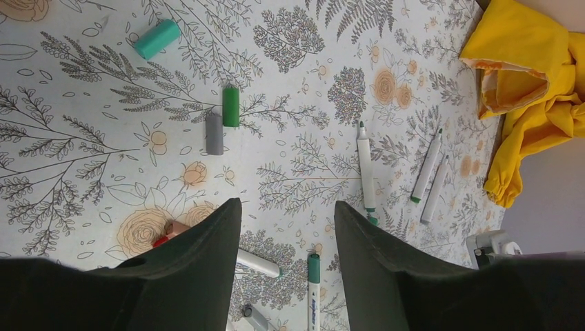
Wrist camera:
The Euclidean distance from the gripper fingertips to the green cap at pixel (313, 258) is 18.8 centimetres.
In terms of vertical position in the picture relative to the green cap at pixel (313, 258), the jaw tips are further up.
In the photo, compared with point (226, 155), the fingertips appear lower.
